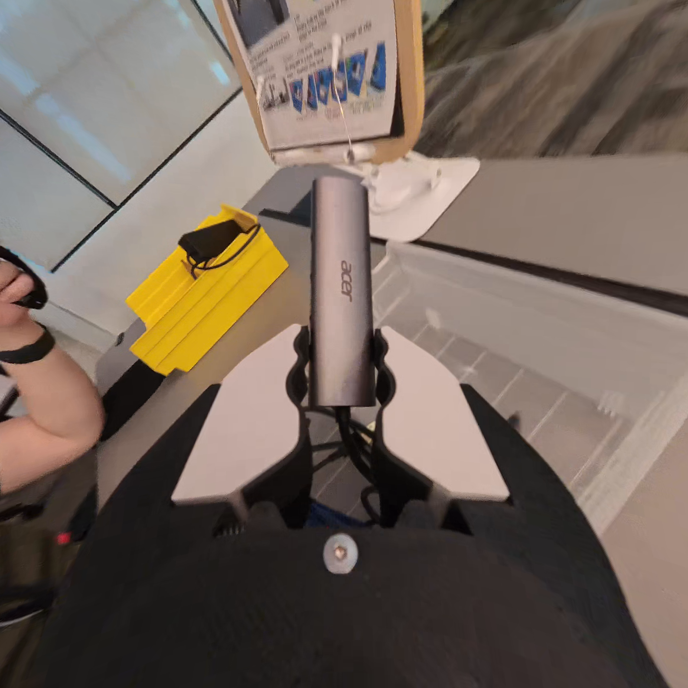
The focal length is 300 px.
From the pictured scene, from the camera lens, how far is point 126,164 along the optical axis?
236.5cm

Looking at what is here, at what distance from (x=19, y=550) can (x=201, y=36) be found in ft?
11.001

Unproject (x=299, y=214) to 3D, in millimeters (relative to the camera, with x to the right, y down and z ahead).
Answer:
(-94, -277, 643)

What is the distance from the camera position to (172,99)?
2.376 meters

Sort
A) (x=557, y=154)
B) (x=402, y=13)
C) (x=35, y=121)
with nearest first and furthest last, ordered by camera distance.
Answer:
1. (x=402, y=13)
2. (x=557, y=154)
3. (x=35, y=121)

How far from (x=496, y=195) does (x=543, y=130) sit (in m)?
1.641

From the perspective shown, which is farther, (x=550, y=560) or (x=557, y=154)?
(x=557, y=154)

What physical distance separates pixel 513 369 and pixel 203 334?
46.3cm

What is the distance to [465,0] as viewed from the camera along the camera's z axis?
10.860ft

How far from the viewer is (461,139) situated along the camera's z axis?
1838 mm

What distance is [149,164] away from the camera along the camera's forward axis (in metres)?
2.433

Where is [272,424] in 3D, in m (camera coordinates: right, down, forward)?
(-0.019, 0.022, 0.079)

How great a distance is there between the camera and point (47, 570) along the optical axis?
421 mm

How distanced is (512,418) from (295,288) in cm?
37.0

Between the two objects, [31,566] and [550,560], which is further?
[31,566]

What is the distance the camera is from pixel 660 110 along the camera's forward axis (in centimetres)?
120.3

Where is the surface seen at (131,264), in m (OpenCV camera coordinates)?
(-1.803, -0.674, 2.561)

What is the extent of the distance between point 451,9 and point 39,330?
5046 mm

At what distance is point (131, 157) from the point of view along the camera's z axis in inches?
92.97

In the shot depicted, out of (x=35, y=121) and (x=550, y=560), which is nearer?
(x=550, y=560)

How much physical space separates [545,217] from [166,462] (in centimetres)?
39.8

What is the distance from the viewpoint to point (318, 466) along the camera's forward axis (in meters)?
0.295

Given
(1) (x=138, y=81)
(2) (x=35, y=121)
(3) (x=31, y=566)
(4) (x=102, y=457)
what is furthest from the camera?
(1) (x=138, y=81)
